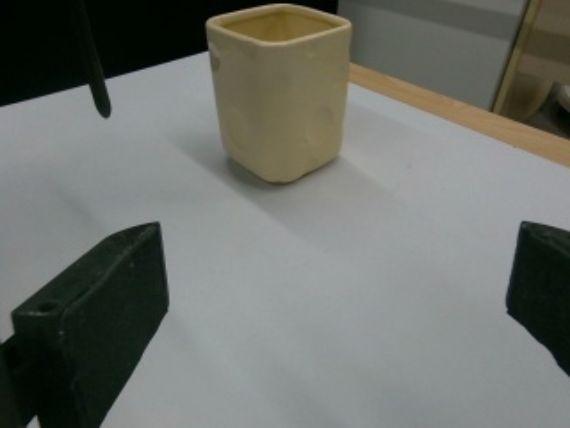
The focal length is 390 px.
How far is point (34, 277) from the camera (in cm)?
23.3
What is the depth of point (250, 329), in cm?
20.8
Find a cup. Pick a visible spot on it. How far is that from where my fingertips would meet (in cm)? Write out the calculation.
Where the fingertips would meet: at (334, 236), depth ≈ 11.2 cm
Cup: at (276, 43), depth ≈ 22.9 cm
Forward = object depth − fingertip depth = 22.9 − 11.2 = 11.7 cm
Right of the fingertips ≈ -2.5 cm
Down from the fingertips ≈ -10.7 cm
Straight-line distance = √(forward² + right² + down²) = √(11.7² + (-2.5)² + (-10.7)²) = 16.1 cm
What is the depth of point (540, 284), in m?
0.084
